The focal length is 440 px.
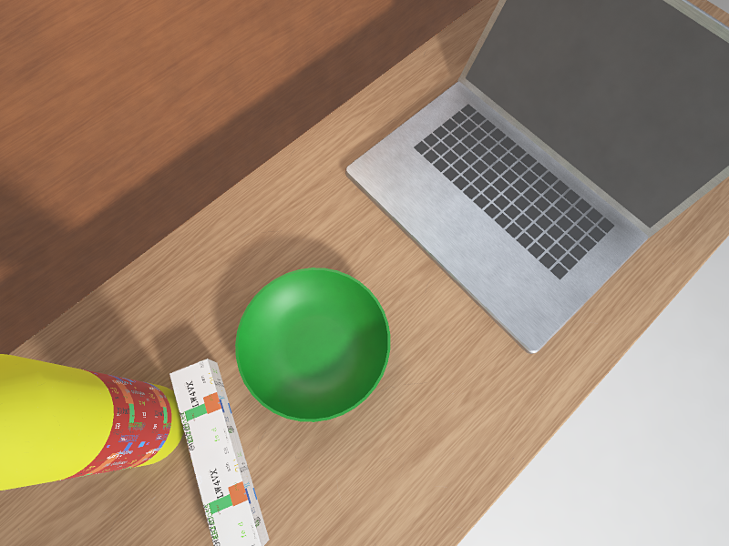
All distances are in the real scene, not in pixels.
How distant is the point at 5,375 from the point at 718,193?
0.805 m

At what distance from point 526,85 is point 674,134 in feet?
0.616

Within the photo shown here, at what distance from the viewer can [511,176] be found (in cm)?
59.9

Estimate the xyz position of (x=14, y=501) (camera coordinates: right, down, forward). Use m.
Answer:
(-0.382, 0.250, 0.479)

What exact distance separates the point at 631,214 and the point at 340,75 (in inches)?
23.25

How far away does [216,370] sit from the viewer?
51.2 centimetres

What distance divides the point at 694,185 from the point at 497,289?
0.252 meters

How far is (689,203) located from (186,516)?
67.6 cm

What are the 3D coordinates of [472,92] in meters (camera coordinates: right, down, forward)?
(0.159, -0.266, 0.647)

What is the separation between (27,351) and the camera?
53.3 centimetres

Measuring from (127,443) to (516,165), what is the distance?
0.558 m

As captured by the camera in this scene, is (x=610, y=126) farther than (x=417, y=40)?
No

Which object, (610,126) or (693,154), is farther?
(610,126)

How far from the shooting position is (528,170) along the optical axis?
60.3 centimetres

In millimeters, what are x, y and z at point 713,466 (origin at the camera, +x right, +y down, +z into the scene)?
(1060, 589, 1336)

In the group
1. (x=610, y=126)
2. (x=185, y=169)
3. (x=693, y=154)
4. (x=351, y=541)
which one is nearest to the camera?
(x=351, y=541)

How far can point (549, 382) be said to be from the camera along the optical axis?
52.0 cm

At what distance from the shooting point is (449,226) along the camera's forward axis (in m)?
0.575

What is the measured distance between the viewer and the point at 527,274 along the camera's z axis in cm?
55.3

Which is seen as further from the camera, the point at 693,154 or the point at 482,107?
the point at 482,107

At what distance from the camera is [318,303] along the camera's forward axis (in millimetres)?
546

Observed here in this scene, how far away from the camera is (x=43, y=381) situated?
294 mm

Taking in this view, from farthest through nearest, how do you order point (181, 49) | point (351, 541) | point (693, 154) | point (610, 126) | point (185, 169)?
point (185, 169)
point (181, 49)
point (610, 126)
point (693, 154)
point (351, 541)
